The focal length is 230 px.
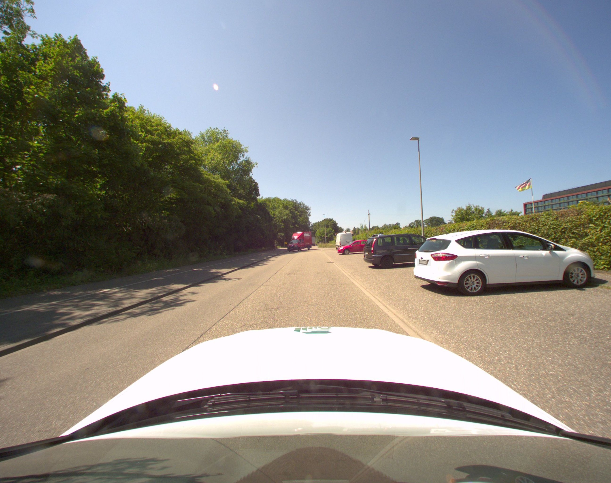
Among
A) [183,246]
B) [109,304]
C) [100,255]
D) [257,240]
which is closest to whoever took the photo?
[109,304]

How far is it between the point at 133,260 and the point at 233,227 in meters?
17.5

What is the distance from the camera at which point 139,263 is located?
50.2 feet

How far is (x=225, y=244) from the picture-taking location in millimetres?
26257

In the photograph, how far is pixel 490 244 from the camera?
5.97 metres

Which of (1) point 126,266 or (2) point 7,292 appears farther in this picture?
(1) point 126,266

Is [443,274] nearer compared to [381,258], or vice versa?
[443,274]

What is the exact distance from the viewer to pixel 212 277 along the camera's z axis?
37.7 ft

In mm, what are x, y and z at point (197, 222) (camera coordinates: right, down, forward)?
(-10410, -1614, 21146)

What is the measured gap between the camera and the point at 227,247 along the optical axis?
2663cm

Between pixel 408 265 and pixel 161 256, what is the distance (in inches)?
628

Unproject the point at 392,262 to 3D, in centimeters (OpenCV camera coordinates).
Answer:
(429, 114, 1182)

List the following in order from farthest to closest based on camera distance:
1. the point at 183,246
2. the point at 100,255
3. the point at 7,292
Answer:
1. the point at 183,246
2. the point at 100,255
3. the point at 7,292

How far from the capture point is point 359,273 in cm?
1059

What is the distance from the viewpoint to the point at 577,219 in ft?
24.5

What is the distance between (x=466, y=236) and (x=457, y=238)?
22 centimetres

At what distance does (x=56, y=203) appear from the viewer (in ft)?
28.9

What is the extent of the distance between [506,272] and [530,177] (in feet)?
65.9

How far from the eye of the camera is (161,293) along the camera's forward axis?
7.81 meters

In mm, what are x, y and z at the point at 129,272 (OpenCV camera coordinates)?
(-9422, 1671, 11933)

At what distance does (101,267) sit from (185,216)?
30.1 feet

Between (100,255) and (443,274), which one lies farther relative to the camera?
(100,255)

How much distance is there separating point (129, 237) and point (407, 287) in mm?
16178
